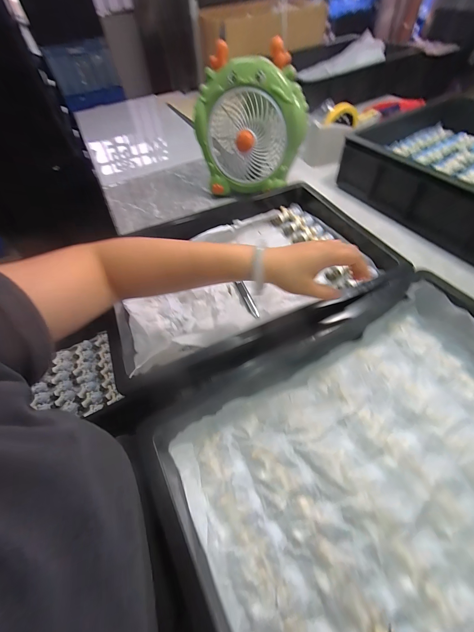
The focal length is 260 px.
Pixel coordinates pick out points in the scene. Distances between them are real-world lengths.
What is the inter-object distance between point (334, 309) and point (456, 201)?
1.156 feet

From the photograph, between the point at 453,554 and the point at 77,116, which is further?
the point at 77,116

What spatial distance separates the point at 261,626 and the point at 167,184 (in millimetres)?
893

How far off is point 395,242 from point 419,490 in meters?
0.458

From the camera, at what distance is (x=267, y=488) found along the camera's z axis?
286 millimetres

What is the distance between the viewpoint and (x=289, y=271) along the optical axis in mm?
296

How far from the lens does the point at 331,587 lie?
0.234 meters

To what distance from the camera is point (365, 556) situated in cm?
24.2

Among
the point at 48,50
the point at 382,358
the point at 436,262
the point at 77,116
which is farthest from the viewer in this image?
the point at 48,50

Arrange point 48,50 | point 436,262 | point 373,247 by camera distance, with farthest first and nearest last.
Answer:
point 48,50
point 436,262
point 373,247

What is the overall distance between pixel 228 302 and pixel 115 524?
31.1cm

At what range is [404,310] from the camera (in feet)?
1.249

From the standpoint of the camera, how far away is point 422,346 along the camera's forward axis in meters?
0.365

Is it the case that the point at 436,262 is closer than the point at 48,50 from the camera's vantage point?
Yes

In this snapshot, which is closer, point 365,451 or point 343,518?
point 343,518

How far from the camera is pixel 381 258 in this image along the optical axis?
45.4 cm

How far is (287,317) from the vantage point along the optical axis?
34.6 centimetres

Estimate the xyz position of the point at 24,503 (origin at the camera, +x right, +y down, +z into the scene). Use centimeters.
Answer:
(-12.9, 11.4, 15.6)

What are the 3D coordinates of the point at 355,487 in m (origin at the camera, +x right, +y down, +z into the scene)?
(0.126, 0.183, 0.274)

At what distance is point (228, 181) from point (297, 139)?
0.186 m

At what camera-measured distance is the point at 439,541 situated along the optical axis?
24.7 cm

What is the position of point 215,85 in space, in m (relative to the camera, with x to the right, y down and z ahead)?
(-0.044, -0.464, 0.518)

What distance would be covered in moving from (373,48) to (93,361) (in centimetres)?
155.1
